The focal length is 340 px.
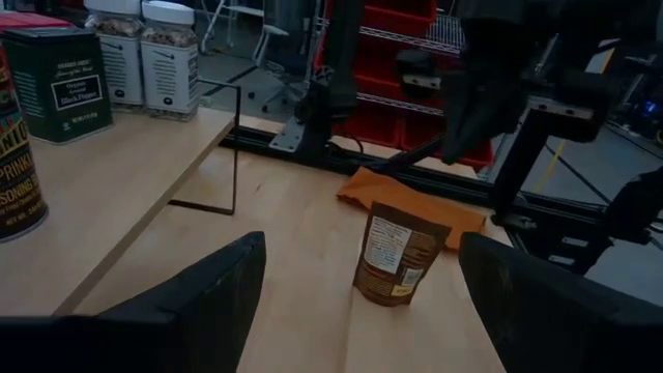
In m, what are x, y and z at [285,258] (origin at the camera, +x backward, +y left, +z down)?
(-0.415, 0.060, 0.085)

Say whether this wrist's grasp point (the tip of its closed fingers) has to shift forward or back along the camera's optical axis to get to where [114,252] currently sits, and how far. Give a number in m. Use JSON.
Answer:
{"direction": "forward", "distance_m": 0.084}

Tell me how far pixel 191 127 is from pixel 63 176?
129 millimetres

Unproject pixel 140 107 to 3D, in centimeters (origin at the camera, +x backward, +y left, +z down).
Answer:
(-34.4, 20.0, -8.5)

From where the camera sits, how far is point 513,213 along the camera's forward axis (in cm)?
61.4

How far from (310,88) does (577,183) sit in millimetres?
3039

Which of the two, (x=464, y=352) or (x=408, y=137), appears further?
(x=408, y=137)

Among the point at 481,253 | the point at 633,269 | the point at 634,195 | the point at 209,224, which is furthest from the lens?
the point at 633,269

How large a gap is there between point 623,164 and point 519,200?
144.38 inches

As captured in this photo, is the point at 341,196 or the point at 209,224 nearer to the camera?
the point at 209,224

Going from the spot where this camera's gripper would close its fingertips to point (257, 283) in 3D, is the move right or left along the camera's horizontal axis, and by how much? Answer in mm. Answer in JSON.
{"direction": "left", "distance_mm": 32}

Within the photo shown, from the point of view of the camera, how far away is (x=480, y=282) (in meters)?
0.094

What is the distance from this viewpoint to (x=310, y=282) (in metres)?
0.391

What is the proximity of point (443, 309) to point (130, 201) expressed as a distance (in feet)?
1.121

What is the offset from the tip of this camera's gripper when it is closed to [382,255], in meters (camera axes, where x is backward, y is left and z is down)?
(-0.245, -0.042, 0.050)

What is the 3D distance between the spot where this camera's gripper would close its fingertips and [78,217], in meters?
0.195

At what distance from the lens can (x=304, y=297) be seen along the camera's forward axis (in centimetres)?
37.0

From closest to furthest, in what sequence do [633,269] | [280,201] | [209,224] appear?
1. [209,224]
2. [280,201]
3. [633,269]

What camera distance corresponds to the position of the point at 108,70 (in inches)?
12.62

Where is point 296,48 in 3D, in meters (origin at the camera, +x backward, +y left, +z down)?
(-3.104, 0.342, -1.313)

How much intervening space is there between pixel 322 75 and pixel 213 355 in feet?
1.763

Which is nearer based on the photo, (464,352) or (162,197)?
(162,197)

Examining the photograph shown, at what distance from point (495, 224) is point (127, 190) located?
1.830ft

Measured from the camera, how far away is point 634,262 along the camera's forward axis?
6.628 ft

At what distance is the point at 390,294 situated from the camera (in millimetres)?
371

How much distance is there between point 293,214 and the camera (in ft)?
1.629

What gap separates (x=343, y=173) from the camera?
63.3 cm
